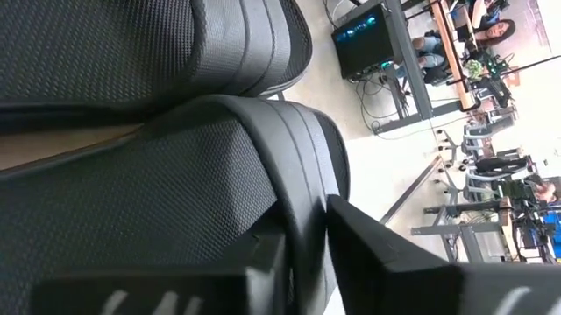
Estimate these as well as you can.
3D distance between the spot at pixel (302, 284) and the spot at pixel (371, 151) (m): 2.822
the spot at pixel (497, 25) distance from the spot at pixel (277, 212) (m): 3.873
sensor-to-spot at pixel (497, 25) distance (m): 2.940
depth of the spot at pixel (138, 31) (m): 0.129
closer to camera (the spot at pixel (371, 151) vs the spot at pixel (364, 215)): spot at pixel (364, 215)
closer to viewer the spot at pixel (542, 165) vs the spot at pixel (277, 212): spot at pixel (277, 212)
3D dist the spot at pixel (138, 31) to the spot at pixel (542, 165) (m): 4.687
